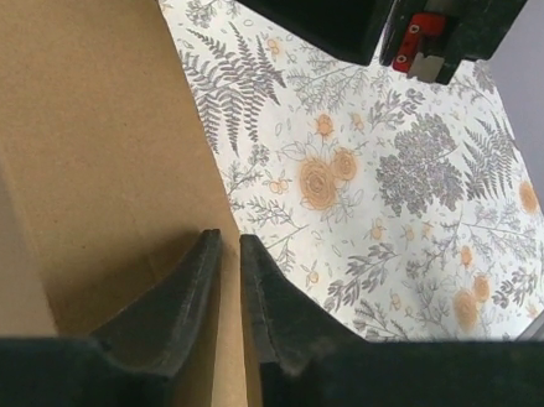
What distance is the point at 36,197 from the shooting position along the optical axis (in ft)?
0.404

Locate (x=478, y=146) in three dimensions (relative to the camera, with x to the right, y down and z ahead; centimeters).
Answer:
(23.9, -6.7, 63.2)

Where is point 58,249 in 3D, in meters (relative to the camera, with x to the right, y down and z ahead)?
(-0.051, 0.011, 0.125)

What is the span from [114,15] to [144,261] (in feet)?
0.223

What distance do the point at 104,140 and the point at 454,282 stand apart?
0.478 m

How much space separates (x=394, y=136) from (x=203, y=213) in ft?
1.348

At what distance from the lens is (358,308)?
45.3 centimetres

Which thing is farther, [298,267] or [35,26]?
[298,267]

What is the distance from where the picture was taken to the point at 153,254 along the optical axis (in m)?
0.139

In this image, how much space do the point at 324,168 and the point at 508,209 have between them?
30.5cm

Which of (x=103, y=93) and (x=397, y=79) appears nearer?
(x=103, y=93)

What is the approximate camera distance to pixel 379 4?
0.124 m

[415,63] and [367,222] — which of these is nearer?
[415,63]

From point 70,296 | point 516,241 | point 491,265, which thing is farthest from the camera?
point 516,241

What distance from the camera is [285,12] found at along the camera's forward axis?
0.464 ft

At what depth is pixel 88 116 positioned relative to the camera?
13.4 cm

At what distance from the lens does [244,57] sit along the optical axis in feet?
1.389

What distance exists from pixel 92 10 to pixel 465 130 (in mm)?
553

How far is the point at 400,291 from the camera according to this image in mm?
492

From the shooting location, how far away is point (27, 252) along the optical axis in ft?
0.402

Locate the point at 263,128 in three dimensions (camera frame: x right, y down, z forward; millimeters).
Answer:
(-8, -60, 421)

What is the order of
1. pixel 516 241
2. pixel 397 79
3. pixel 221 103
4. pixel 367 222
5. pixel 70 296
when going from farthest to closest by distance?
pixel 516 241
pixel 397 79
pixel 367 222
pixel 221 103
pixel 70 296

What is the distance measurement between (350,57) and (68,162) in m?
0.076
